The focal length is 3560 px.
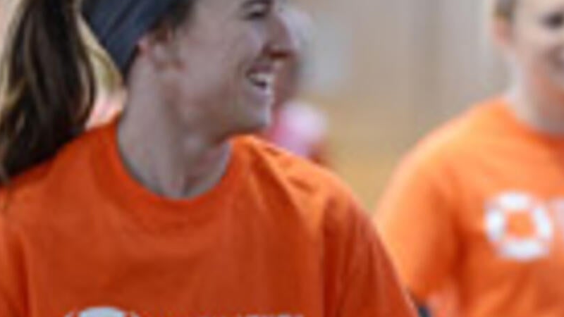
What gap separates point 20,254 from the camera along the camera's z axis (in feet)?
15.9

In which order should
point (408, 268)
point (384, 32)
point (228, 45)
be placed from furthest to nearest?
1. point (384, 32)
2. point (408, 268)
3. point (228, 45)

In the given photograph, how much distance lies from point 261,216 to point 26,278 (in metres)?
0.38

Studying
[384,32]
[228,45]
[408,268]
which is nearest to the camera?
[228,45]

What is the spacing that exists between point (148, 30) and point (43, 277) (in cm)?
39

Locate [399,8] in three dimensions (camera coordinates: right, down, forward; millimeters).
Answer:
(662, -844, 20042)

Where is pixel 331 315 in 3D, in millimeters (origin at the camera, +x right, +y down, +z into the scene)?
(72, 226, 5127)

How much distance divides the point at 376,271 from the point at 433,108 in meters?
14.9

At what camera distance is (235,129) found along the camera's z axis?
4875 mm

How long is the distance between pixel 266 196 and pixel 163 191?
17cm

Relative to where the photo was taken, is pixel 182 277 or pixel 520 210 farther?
pixel 520 210

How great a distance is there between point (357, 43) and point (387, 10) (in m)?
0.26

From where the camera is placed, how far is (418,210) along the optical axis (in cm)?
757

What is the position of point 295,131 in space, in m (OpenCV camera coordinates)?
(0.05, -0.09, 12.33)

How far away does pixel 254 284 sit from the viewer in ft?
16.4

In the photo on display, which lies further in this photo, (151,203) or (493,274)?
(493,274)

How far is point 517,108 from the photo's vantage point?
798 centimetres

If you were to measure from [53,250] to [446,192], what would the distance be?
2811mm

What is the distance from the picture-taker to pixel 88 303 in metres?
4.88

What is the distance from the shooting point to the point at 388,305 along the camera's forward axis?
5185 millimetres

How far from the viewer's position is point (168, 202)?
4965 mm

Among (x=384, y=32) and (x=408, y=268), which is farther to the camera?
(x=384, y=32)

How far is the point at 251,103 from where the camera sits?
191 inches
